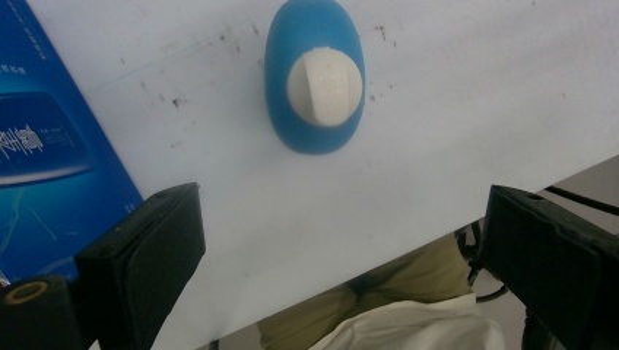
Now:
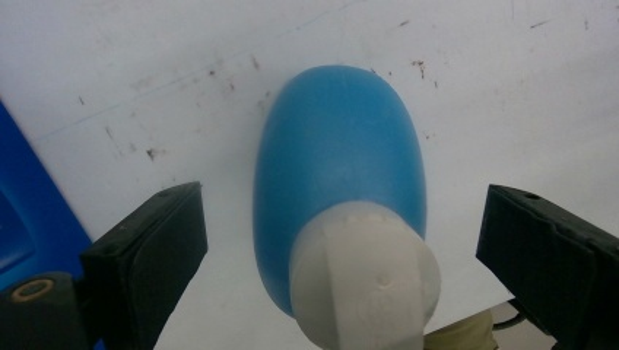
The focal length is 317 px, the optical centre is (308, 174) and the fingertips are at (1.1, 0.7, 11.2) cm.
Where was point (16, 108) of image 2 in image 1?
[73, 68]
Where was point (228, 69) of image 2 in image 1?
[235, 34]
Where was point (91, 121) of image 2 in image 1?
[130, 77]
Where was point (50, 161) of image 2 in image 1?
[98, 110]
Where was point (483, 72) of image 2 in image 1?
[431, 34]
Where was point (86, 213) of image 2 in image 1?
[126, 153]
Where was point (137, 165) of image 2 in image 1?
[165, 112]
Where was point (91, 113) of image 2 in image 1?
[130, 70]
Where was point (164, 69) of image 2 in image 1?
[186, 35]
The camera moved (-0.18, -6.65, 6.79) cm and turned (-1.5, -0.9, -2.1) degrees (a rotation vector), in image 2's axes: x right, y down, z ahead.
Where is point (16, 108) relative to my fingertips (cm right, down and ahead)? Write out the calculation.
Match in image 1: (73, 68)
Lens distortion: small
With the camera's turn undone = (73, 68) rotated by (1.5, 0.9, 2.1) degrees = (83, 51)
Parallax in x = 83 − 16 = 67 px
Pixels from centre = 83 − 308 = -225 px
Depth = (focal length × move right − pixels from centre × move ahead) / parallax = (317 × (-0.18) − (-225) × 6.79) / 67 = (-57.06 − (-1527.75)) / 67 = 1470.69 / 67 = 22.0 cm
Right of the camera = (x − centre x) × depth / focal length = (16 − 308) × 22.0 / 317 = -20.3 cm
Down from the camera = (y − centre y) × depth / focal length = (108 − 174) × 22.0 / 317 = -4.6 cm
From the fingertips = (right, down, depth) − fingertips = (-20.3, -4.6, 22.0) − (1.1, 0.7, 11.2) = (-21.4, -5.3, 10.8) cm
If I closed now, would that point be between the fingertips? no
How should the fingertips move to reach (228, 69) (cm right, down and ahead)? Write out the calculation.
Match in image 1: (235, 34)
Lens distortion: small
With the camera's turn undone = (235, 34) rotated by (1.5, 0.9, 2.1) degrees = (245, 22)
Parallax in y = 22 − 69 = -47 px
Pixels from centre = 22 − 174 = -152 px
Depth = (focal length × move down − pixels from centre × move ahead) / parallax = (317 × (-6.65) − (-152) × 6.79) / (-47) = (-2108.05 − (-1032.08)) / (-47) = -1075.97 / (-47) = 22.9 cm
Right of the camera = (x − centre x) × depth / focal length = (228 − 308) × 22.9 / 317 = -5.8 cm
Down from the camera = (y − centre y) × depth / focal length = (69 − 174) × 22.9 / 317 = -7.6 cm
From the fingertips = (right, down, depth) − fingertips = (-5.8, -7.6, 22.9) − (1.1, 0.7, 11.2) = (-6.9, -8.3, 11.7) cm
If I closed now, would that point be between the fingertips? no
